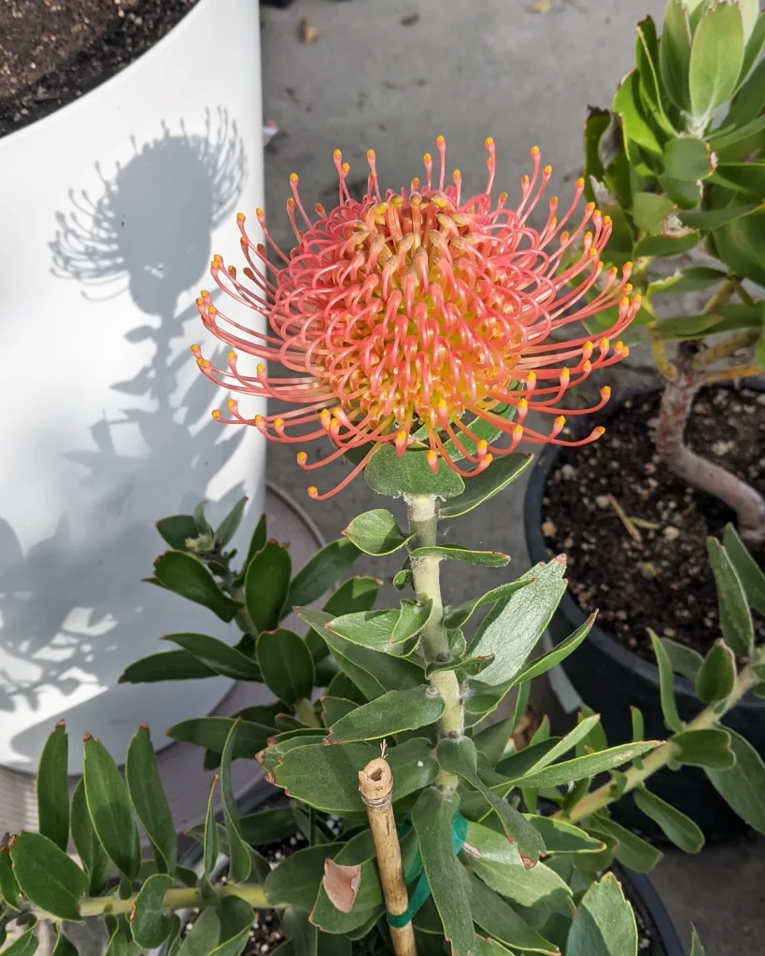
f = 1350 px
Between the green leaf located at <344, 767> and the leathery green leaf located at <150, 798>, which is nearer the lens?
The green leaf.
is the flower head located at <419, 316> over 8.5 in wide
No.
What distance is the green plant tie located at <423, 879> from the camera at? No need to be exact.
17 in.
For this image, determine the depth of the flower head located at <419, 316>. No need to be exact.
14 in.
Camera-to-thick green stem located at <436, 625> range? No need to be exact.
15 in.
